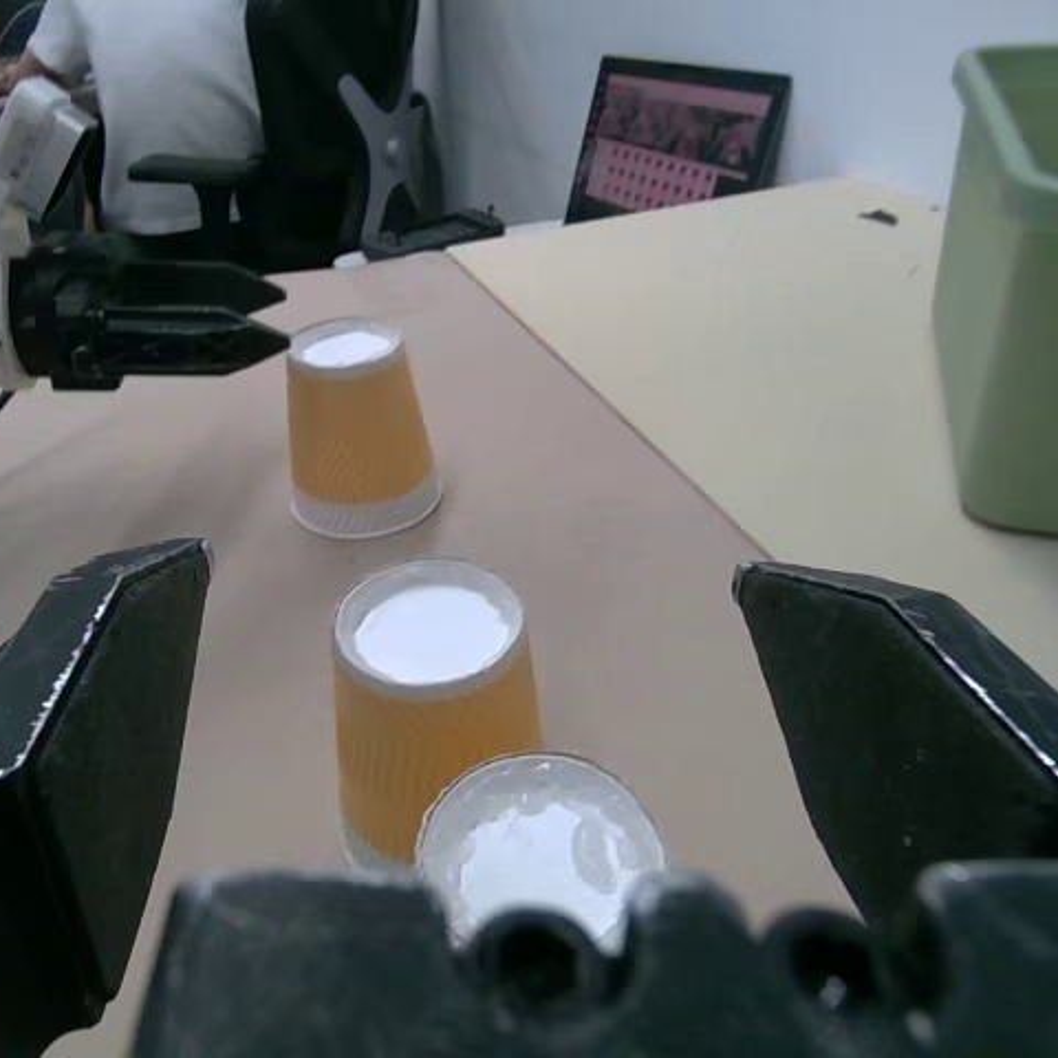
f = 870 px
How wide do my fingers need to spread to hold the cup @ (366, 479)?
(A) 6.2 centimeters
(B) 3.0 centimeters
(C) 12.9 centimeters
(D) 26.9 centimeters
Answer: A
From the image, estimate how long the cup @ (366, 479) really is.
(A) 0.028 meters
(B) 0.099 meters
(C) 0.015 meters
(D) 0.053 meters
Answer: B
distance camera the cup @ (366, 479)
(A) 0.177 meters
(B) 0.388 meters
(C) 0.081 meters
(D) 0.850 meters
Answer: B
